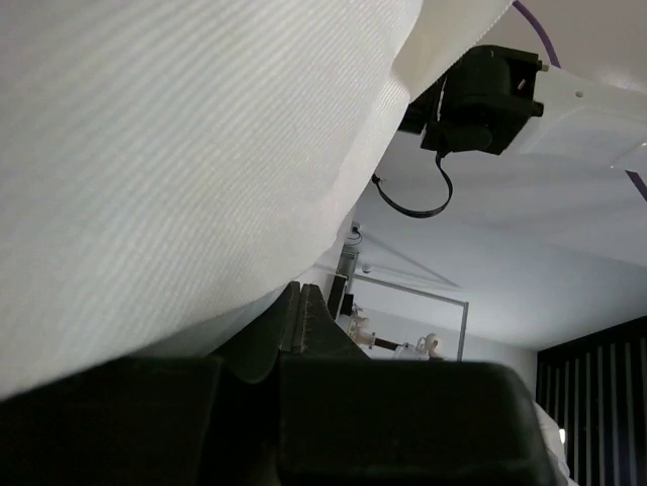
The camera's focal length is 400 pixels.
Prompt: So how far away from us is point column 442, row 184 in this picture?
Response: That's 1.094 m.

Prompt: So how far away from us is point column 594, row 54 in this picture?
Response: That's 0.611 m.

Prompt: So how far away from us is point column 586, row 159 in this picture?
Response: That's 0.361 m.

